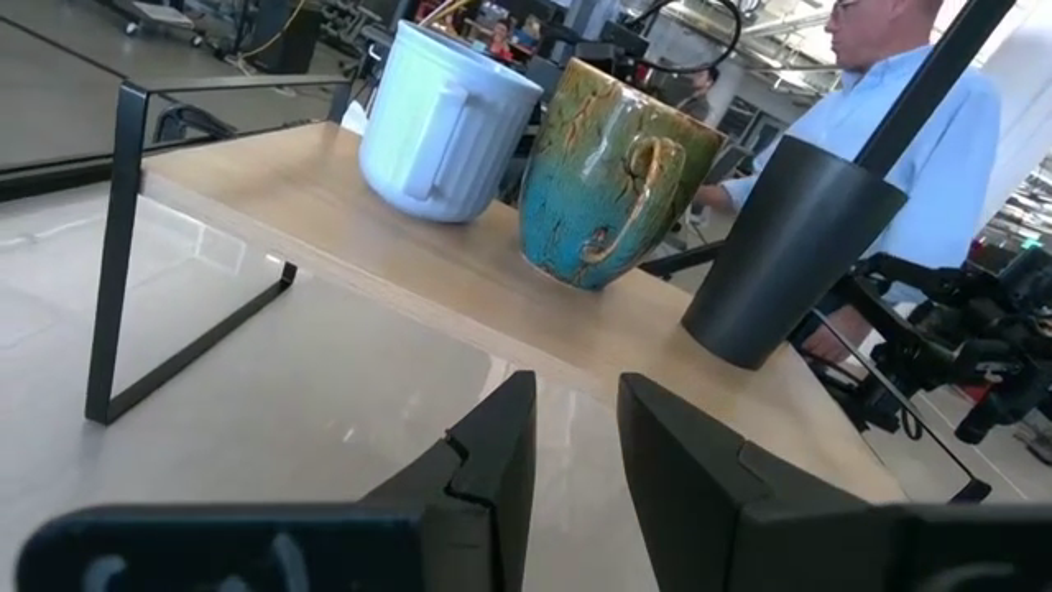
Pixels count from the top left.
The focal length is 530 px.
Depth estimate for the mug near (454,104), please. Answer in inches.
10.3 inches
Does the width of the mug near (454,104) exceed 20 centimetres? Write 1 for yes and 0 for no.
0
